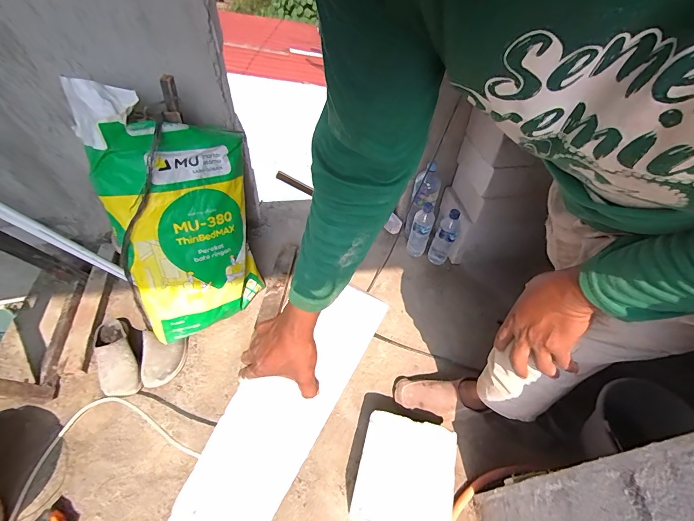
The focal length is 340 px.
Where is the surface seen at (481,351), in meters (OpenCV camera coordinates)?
(0.423, 0.284, 1.068)

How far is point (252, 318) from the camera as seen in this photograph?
106.9cm

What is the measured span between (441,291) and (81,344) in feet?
3.668

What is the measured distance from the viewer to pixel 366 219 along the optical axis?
0.412 metres

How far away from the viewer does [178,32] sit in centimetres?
79.3

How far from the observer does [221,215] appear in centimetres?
92.1

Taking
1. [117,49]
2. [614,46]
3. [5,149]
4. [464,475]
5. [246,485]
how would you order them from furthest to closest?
[5,149]
[464,475]
[117,49]
[246,485]
[614,46]

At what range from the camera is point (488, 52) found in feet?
0.665

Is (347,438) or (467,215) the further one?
(467,215)

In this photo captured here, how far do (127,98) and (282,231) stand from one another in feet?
2.330

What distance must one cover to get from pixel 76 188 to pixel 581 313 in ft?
4.720

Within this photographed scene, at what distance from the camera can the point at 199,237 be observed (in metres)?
0.901

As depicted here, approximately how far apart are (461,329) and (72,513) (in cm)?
109.2

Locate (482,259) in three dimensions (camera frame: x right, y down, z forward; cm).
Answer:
(48.4, -0.5, 121.9)

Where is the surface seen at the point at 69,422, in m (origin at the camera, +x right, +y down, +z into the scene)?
(-0.698, 0.408, 0.858)

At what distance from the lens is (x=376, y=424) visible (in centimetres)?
79.4

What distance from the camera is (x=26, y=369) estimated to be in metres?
0.973

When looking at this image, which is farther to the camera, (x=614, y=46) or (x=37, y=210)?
(x=37, y=210)

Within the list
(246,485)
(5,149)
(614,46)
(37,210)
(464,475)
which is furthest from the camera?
(37,210)

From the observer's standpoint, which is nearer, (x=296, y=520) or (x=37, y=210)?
(x=296, y=520)

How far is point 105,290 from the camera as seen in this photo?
3.626ft

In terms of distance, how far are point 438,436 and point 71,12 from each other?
119.7 cm

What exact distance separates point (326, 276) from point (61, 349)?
957 mm
